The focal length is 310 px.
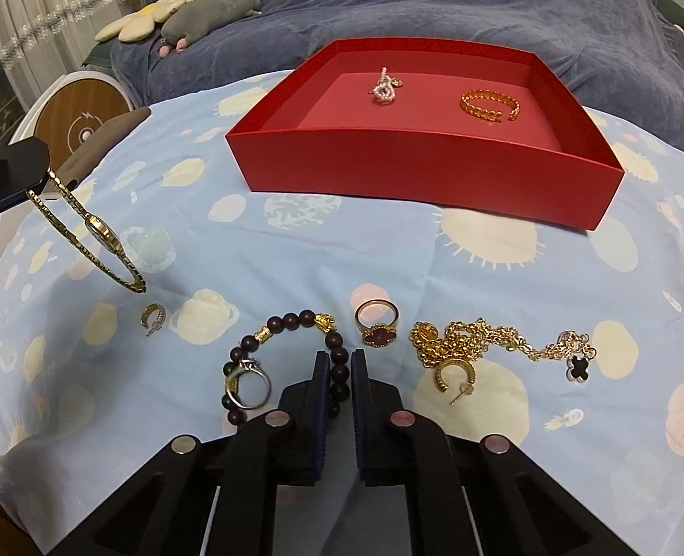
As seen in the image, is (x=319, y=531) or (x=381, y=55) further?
(x=381, y=55)

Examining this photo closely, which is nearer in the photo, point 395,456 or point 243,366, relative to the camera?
point 395,456

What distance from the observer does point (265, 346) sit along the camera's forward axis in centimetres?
14.1

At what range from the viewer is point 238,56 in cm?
70.0

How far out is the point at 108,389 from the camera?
0.134 m

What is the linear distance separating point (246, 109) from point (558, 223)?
0.325 meters

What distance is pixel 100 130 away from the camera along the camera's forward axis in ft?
1.276

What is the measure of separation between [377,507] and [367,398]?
5.2cm

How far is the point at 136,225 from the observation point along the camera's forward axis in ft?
0.695

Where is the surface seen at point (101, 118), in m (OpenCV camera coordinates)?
(-0.870, -0.581, 0.739)

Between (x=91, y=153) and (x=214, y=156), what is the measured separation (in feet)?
0.978

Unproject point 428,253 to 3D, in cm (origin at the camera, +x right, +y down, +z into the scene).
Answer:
(4.6, -1.3, 15.7)

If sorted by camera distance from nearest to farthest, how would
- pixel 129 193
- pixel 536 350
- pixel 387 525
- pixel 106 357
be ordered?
pixel 387 525 < pixel 536 350 < pixel 106 357 < pixel 129 193

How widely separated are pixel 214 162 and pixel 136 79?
109.8 cm

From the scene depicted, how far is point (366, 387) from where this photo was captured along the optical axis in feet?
0.319

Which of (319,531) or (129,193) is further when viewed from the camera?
(129,193)

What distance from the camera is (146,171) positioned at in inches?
10.35

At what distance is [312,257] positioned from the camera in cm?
16.6

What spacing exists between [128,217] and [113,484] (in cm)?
21.6

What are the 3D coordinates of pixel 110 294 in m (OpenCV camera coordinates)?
(-0.166, 0.011, 0.174)

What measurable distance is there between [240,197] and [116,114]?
3.675ft

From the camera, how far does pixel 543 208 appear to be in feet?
0.481

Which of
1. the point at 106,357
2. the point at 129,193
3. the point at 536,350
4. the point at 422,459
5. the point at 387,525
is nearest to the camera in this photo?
the point at 422,459
